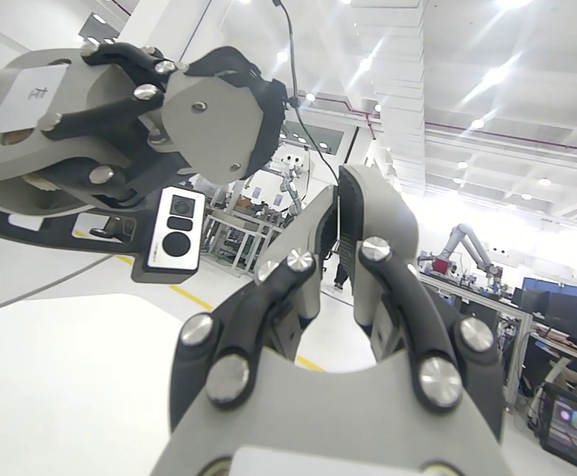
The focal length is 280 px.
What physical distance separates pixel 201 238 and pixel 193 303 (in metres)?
2.745

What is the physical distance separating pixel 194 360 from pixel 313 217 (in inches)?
2.14

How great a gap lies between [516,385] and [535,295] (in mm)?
955

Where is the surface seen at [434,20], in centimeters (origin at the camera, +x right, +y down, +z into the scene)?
(181.7, -272.5, 277.9)

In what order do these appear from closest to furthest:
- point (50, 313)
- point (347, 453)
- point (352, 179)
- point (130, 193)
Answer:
point (347, 453)
point (352, 179)
point (130, 193)
point (50, 313)

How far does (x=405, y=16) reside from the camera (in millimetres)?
2690

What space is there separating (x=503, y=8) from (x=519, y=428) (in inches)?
160.86

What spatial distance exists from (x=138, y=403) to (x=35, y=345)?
202 mm

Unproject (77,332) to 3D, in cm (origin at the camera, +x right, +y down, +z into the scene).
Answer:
(-37.7, 15.9, 63.6)

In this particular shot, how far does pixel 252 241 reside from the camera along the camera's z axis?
430.8 cm

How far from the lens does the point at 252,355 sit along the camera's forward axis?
0.069 meters

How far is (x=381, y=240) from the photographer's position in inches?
3.40

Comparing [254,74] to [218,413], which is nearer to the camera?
[218,413]

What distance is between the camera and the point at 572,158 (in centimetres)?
371.8

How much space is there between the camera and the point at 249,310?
73 mm

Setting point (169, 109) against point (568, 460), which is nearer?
point (169, 109)

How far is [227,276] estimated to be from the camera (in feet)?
12.959

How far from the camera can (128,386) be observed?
539 mm

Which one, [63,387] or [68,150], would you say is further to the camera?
[63,387]

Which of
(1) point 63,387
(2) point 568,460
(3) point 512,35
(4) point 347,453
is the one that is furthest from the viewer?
(3) point 512,35

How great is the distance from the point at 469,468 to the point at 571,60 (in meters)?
4.619

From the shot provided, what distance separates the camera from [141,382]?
1.821ft

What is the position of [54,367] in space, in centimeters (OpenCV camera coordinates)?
(-33.7, 18.0, 52.9)
